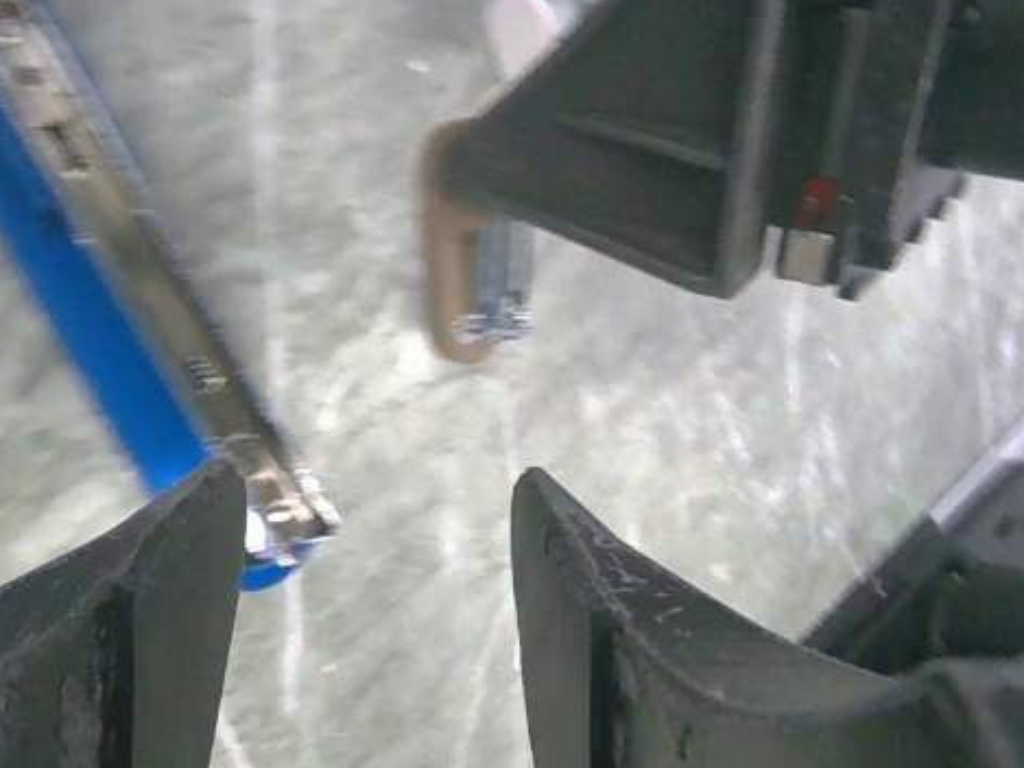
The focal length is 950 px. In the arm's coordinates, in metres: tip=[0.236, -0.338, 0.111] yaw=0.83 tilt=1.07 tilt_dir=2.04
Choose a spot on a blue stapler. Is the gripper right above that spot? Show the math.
Blue stapler: at (14, 105)
Where the gripper would land: (167, 466)
Offset right in the picture: about -0.044 m
Offset up in the picture: about 0.073 m
Picture right, in the arm's axes = (cos(yaw), sin(yaw)) = (cos(0.83), sin(0.83)) = (0.675, 0.738)
Picture up, in the arm's axes = (-sin(yaw), cos(yaw)) = (-0.738, 0.675)
Move = offset right * picture right + offset up * picture up = -0.044 * (0.675, 0.738) + 0.073 * (-0.738, 0.675) = (-0.084, 0.017) m
New position = tip + move = (0.236, -0.338) + (-0.084, 0.017) = (0.152, -0.321) m
Distance to move = sqrt((-0.084)^2 + 0.017^2) = 0.086 m
Lined up (within 0.02 m)? 0.086 >= 0.02, so no
